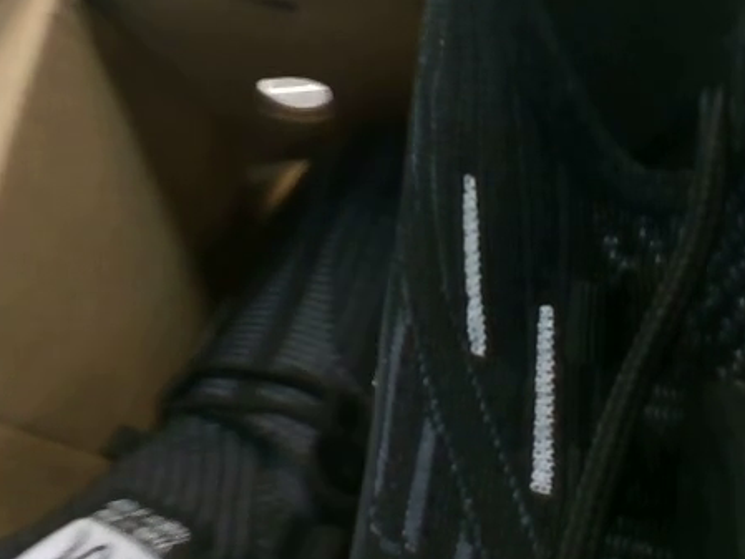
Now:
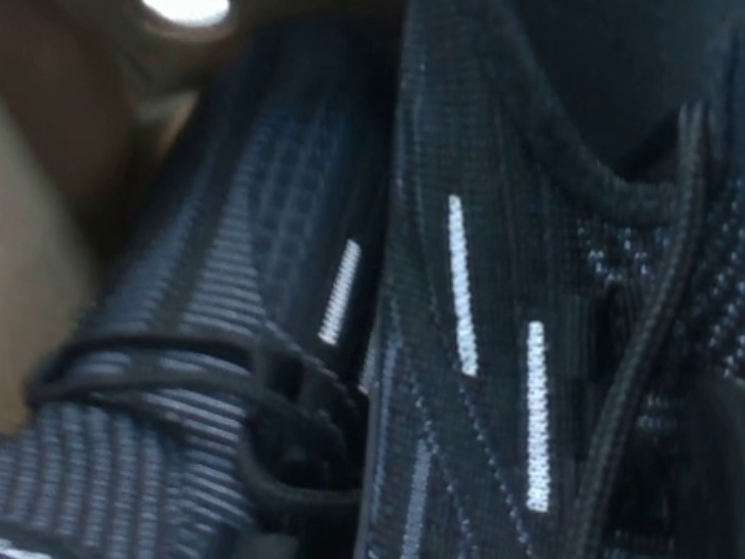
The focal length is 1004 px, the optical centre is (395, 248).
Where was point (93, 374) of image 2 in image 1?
[210, 395]
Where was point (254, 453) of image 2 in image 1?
[319, 466]
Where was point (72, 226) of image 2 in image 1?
[194, 267]
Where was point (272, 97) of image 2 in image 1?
[356, 188]
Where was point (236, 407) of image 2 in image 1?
[308, 430]
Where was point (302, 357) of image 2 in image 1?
[360, 397]
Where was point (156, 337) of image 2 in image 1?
[257, 372]
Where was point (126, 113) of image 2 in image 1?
[241, 175]
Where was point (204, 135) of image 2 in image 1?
[302, 212]
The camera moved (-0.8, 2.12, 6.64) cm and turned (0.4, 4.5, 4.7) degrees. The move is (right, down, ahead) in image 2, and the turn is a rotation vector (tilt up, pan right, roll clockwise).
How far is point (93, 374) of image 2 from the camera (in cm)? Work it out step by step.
Match in image 1: (210, 395)
Lens distortion: small
Corrected for the turn = (210, 395) rotated by (-0.4, -4.5, -4.7) degrees = (140, 423)
Parallax in y = 423 − 374 = 49 px
Pixels from centre = 423 − 248 = 175 px
Depth = (focal length × move down − pixels from centre × move ahead) / parallax = (1004 × 2.12 − 175 × 6.64) / 49 = (2128.48 − 1162) / 49 = 966.48 / 49 = 19.7 cm
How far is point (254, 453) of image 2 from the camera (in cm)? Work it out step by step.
Match in image 1: (319, 466)
Lens distortion: small
Corrected for the turn = (319, 466) rotated by (-0.4, -4.5, -4.7) degrees = (258, 484)
Parallax in y = 484 − 453 = 31 px
Pixels from centre = 484 − 248 = 236 px
Depth = (focal length × move down − pixels from centre × move ahead) / parallax = (1004 × 2.12 − 236 × 6.64) / 31 = (2128.48 − 1567.04) / 31 = 561.44 / 31 = 18.1 cm
